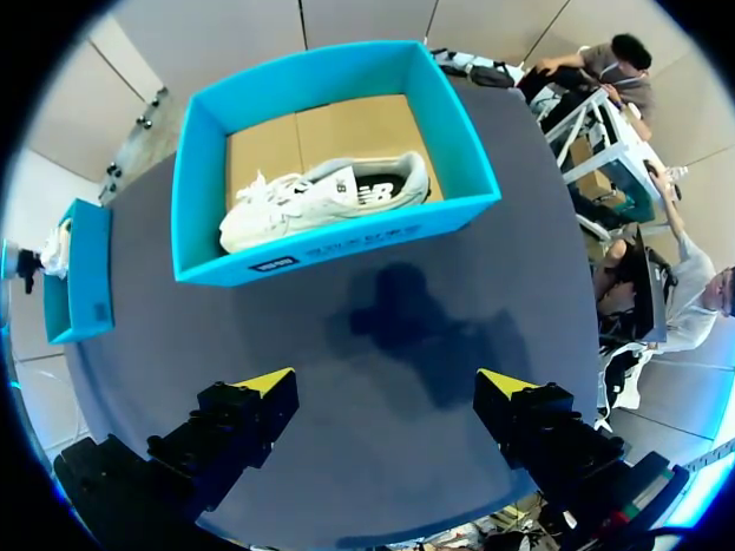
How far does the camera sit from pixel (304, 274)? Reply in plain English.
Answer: From where the picture was taken, pixel (304, 274) is about 14.2 in away.
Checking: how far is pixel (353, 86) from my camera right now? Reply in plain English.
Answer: Looking through the camera, pixel (353, 86) is about 13.7 in away.
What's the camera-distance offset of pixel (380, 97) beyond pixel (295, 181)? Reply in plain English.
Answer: Depth-wise, pixel (380, 97) exceeds pixel (295, 181) by 4.4 in.
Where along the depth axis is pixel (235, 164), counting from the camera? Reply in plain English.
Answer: Looking through the camera, pixel (235, 164) is about 14.5 in away.
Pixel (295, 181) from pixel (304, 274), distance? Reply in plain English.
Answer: Pixel (304, 274) lies at a distance from pixel (295, 181) of about 5.6 in.
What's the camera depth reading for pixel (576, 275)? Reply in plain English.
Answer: Measured from the camera, pixel (576, 275) is 14.6 in away.
